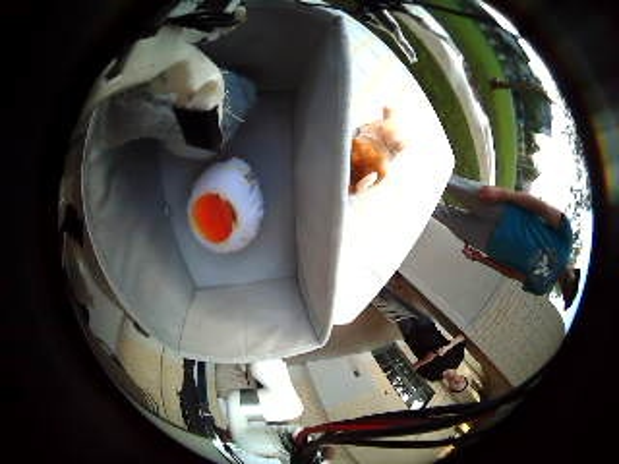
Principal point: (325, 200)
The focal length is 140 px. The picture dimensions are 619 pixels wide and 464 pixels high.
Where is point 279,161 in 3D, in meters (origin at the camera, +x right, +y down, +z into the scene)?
(-0.063, -0.073, 0.196)

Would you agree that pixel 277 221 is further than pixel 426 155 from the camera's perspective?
No

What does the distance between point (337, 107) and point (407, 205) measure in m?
0.350

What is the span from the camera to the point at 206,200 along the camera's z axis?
0.131 m

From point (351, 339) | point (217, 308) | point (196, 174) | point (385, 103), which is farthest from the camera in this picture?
point (351, 339)

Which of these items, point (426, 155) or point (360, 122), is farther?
point (426, 155)

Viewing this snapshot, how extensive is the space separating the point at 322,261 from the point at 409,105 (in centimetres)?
37.3

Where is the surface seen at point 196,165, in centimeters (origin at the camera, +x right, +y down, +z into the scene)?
(-17.6, -6.5, 15.3)

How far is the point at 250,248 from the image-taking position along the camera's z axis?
22.3 cm

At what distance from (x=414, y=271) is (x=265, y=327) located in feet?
6.157

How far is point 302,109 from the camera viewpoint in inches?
5.30

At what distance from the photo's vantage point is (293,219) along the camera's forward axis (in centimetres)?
23.2

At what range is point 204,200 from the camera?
0.130 metres

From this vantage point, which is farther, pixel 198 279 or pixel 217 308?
pixel 198 279

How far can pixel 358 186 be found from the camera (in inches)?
7.76

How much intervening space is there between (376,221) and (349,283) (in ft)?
0.592

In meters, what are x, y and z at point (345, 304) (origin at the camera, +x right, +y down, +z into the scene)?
(0.066, 0.280, 0.395)

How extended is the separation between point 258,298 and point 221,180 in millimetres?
200

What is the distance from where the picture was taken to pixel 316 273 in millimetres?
150

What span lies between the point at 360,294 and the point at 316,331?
0.283 meters

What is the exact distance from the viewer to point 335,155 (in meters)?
0.083

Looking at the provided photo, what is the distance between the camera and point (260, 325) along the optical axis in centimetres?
17.0

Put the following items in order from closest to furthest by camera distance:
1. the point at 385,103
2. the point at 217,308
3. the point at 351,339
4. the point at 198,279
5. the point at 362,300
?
the point at 217,308 → the point at 198,279 → the point at 385,103 → the point at 362,300 → the point at 351,339
